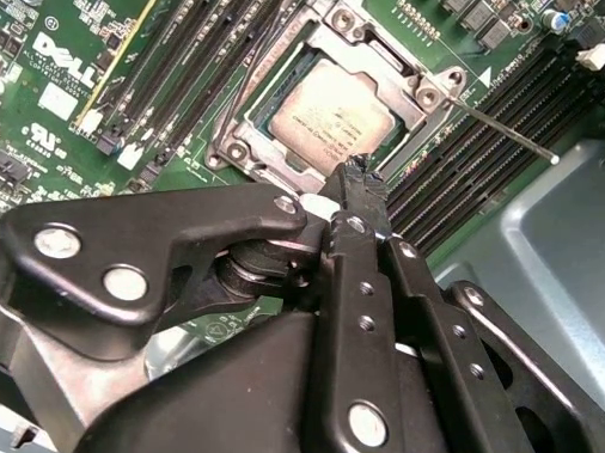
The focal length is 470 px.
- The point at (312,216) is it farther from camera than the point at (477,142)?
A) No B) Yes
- A
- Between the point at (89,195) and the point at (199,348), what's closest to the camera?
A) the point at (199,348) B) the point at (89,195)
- B
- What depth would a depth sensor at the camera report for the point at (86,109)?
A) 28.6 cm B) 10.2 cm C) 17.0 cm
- C
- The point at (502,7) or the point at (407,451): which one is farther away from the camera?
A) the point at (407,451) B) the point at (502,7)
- B
